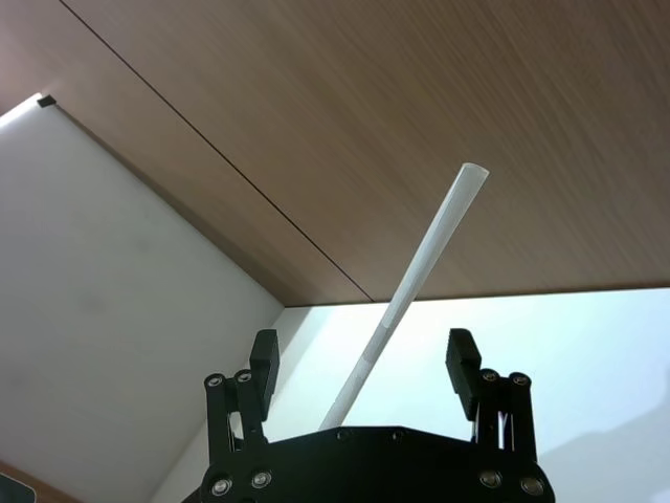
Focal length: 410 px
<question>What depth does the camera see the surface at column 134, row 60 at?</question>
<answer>53.2 cm</answer>
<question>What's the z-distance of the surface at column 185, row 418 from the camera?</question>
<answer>88.4 cm</answer>
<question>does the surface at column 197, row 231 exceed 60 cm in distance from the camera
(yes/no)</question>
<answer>yes</answer>
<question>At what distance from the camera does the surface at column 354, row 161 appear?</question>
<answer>46.8 cm</answer>
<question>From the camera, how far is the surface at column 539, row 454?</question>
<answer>35.1 cm</answer>
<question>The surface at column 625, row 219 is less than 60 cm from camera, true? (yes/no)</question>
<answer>yes</answer>
